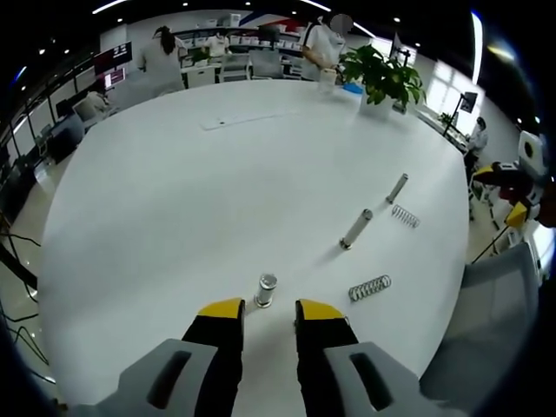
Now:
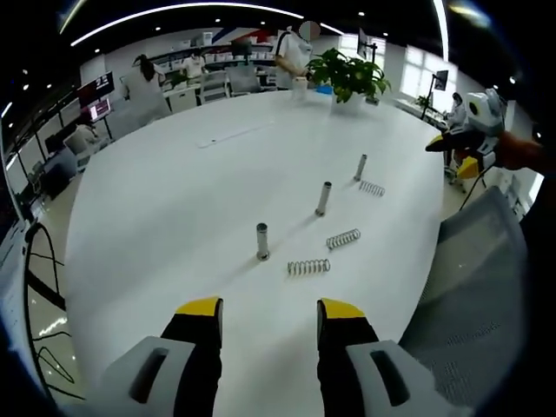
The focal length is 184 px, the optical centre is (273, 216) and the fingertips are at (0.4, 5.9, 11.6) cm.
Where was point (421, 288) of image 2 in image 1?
[438, 345]
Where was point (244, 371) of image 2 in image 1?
out of view
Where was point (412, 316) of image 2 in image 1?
[423, 373]
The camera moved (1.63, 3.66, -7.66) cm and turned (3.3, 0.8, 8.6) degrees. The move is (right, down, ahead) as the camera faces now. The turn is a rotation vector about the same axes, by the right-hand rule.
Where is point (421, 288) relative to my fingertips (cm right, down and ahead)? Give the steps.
In image 1: (438, 345)
Lens distortion: too large to triangulate
Depth by eye ≈ 18.8 cm
Right of the camera ≈ 21.7 cm
Down from the camera ≈ 10.6 cm
Offset = (right, down, depth) - fingertips = (21.7, 10.6, 18.8) - (0.4, 5.9, 11.6) = (21.3, 4.7, 7.2) cm
Is that point where the fingertips would close? no
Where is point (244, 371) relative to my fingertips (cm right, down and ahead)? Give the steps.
In image 1: out of view, so can't triangulate
Depth by eye ≈ 13.8 cm
Right of the camera ≈ -3.0 cm
Down from the camera ≈ 15.9 cm
Offset = (right, down, depth) - fingertips = (-3.0, 15.9, 13.8) - (0.4, 5.9, 11.6) = (-3.4, 10.0, 2.2) cm
Is that point where the fingertips would close? no
